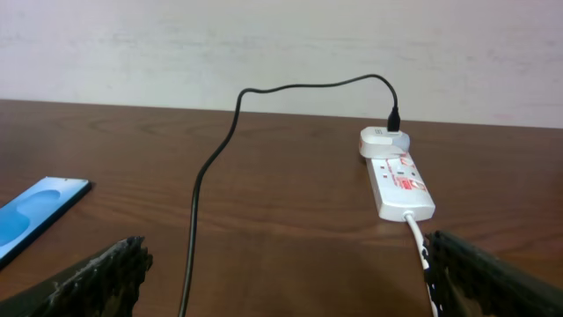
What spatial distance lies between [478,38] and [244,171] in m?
0.485

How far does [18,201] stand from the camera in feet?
1.177

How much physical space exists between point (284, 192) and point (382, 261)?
0.492 ft

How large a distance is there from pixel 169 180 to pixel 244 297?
0.221 metres

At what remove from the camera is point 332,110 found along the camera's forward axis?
611 millimetres

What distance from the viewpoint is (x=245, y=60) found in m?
0.573

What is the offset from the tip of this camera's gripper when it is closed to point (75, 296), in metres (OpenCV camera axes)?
(-0.048, -0.002, -0.028)

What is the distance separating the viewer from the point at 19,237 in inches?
12.08

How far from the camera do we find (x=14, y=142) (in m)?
0.519

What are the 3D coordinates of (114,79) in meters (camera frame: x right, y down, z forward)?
(-0.360, -0.170, 0.622)

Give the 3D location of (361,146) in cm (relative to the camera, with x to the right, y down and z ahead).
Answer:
(12.3, -1.6, 42.6)

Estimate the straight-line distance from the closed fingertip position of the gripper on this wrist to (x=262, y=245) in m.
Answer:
0.224

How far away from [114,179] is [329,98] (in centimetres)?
42.1

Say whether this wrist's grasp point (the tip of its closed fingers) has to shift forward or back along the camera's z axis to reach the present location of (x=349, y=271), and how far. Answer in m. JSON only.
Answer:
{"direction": "forward", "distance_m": 0.185}

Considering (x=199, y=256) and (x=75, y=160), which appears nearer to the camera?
(x=199, y=256)

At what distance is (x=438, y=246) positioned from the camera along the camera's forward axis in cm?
8.3

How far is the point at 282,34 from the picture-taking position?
541 millimetres

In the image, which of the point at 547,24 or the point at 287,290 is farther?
the point at 547,24

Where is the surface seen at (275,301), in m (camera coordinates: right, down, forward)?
(-0.003, 0.129, 0.255)

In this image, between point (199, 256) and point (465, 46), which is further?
point (465, 46)

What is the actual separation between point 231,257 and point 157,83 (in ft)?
1.537

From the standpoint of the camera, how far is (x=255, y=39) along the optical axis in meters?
0.550

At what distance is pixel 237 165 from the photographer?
17.63 inches

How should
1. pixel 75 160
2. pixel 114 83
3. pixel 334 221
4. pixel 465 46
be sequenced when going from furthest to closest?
pixel 114 83
pixel 465 46
pixel 75 160
pixel 334 221

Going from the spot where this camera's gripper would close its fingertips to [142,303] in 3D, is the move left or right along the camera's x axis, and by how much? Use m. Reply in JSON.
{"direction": "left", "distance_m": 0.122}

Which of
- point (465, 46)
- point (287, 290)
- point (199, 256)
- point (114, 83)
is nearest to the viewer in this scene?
point (287, 290)

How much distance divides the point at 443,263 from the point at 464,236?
29.6cm
